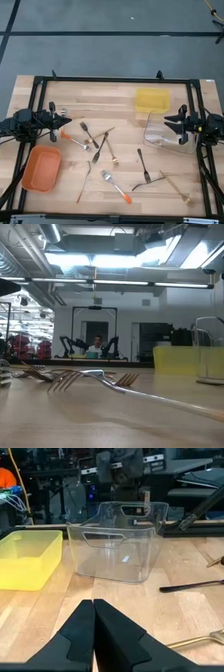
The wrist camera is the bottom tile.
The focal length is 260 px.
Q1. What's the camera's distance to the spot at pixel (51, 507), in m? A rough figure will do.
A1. I'd estimate 3.15 m.

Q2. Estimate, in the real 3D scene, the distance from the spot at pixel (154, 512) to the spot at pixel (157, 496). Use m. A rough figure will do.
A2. Just about 0.46 m.

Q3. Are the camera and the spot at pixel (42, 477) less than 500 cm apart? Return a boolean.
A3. True

